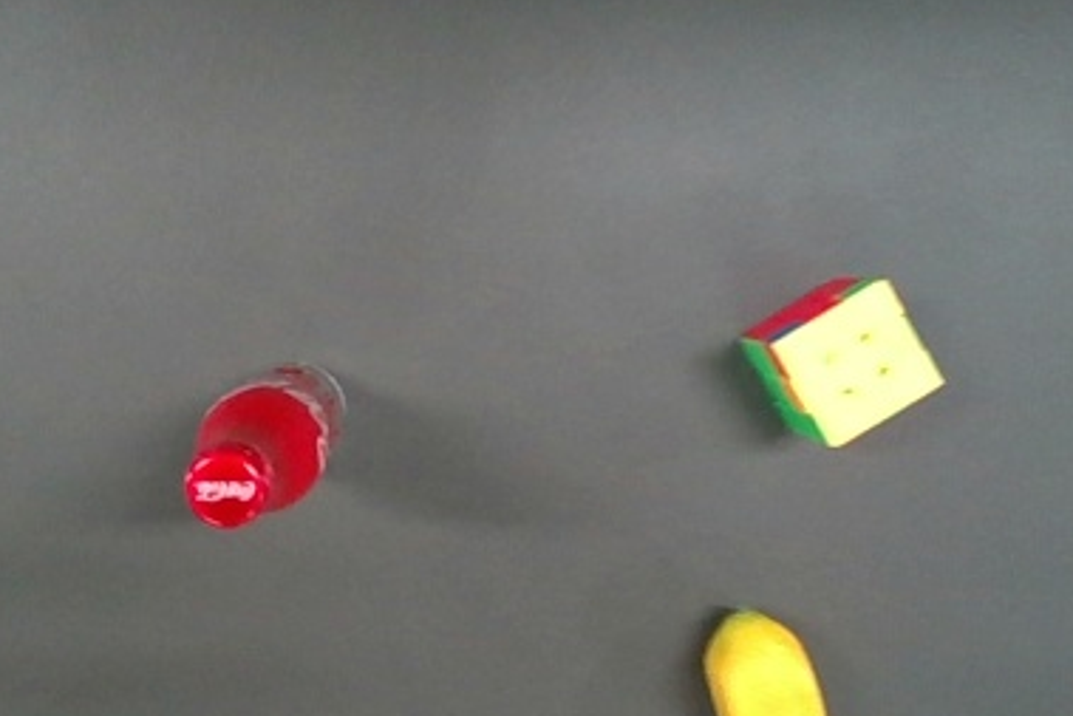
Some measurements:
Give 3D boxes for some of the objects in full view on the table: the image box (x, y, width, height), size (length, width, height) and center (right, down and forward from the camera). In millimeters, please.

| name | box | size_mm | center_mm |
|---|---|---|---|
| red bottle | [184, 365, 161, 164] | [46, 44, 184] | [-106, 27, 446] |

